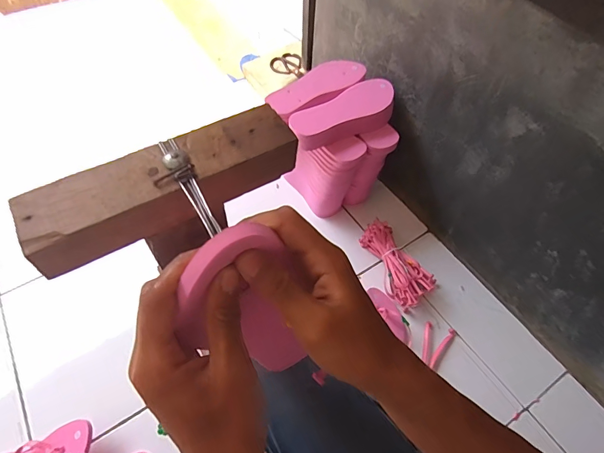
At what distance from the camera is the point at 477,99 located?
67.0 cm

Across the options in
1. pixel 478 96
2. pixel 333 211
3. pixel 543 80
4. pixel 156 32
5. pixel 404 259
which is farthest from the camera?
pixel 156 32

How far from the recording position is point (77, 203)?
27.3 centimetres

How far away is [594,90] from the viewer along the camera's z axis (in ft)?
1.673

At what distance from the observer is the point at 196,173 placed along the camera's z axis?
29.0cm

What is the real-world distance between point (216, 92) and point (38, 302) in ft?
2.821

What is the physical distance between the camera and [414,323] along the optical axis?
801 mm

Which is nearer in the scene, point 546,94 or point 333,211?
point 546,94

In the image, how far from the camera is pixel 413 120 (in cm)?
82.7

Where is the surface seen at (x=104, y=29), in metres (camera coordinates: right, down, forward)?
(-0.929, -0.924, 1.777)

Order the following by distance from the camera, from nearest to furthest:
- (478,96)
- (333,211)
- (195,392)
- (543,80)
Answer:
(195,392)
(543,80)
(478,96)
(333,211)

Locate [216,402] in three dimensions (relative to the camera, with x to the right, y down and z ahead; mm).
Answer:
(-46, 96, 205)

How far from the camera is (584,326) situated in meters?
0.673

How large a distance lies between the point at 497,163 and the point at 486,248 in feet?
0.645

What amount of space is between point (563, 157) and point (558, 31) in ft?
0.594

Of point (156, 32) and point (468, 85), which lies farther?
point (156, 32)

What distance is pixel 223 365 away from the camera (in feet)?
0.691

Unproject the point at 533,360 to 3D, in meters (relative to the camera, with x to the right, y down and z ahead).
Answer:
(0.473, 0.274, 0.772)

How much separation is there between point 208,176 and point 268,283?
4.53 inches

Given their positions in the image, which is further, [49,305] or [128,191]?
[49,305]

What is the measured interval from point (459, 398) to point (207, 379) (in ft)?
0.580

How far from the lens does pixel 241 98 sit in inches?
49.70

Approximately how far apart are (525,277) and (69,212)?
0.777m
